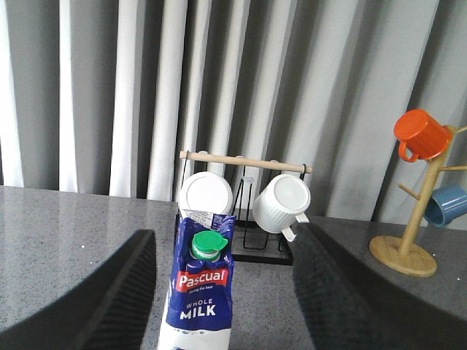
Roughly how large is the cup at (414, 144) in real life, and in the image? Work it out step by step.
Real size ≈ 8.5 cm
Endpoints: (404, 159), (433, 119)
Size in the image = √((433 − 404)² + (159 − 119)²) = 49 px
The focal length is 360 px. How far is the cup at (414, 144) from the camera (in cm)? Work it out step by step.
Depth = focal length × real size / size in the image = 360 × 8.5 / 49 = 62.4 cm
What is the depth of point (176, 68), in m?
0.72
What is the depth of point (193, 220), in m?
0.38
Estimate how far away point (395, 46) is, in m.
0.75
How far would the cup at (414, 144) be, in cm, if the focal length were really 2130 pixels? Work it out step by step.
Depth = focal length × real size / size in the image = 2130 × 8.5 / 49 = 369.5 cm
